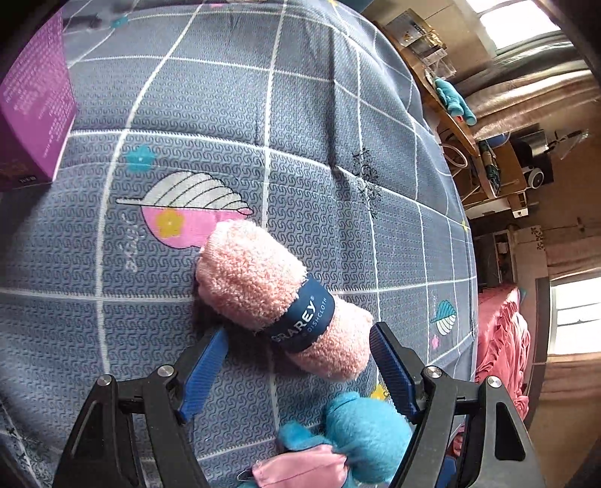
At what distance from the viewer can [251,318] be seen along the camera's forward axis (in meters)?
0.110

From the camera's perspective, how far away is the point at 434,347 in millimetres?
249

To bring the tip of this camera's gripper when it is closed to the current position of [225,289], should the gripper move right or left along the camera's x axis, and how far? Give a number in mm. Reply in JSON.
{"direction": "left", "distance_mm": 33}

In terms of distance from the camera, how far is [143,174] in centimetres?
11.0

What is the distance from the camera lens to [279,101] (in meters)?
0.167

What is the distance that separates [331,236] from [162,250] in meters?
0.121

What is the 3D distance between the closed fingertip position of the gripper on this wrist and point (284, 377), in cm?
4.6

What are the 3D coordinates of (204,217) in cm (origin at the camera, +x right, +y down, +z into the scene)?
(-5.6, -2.6, 12.9)

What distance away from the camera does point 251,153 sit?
15.0cm

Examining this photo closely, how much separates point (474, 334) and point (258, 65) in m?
0.553

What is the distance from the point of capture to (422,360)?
0.232 meters

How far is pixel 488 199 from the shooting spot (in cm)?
126.6

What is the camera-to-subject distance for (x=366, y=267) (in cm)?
19.4

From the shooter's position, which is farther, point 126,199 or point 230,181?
point 230,181

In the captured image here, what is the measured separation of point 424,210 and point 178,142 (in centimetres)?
29.0

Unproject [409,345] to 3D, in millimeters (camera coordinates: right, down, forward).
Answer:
(120, 91, 218)

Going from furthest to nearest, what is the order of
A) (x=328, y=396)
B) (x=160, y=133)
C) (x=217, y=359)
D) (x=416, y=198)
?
(x=416, y=198), (x=328, y=396), (x=160, y=133), (x=217, y=359)

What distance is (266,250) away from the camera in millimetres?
111

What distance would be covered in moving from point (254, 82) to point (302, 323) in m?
0.201

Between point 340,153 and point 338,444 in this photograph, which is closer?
point 338,444

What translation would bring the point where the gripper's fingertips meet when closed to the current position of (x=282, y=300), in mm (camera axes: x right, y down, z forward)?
(-7, -16, -21)

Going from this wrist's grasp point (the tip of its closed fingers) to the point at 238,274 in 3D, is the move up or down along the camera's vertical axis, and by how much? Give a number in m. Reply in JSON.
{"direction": "up", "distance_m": 0.029}

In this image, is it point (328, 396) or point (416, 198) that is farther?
point (416, 198)

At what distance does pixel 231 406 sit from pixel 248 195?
137 mm

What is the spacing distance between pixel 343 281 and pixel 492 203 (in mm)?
1970

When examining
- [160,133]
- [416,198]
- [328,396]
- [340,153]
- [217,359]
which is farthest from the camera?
[416,198]

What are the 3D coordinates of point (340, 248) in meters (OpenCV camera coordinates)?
(0.033, -0.010, 0.181)
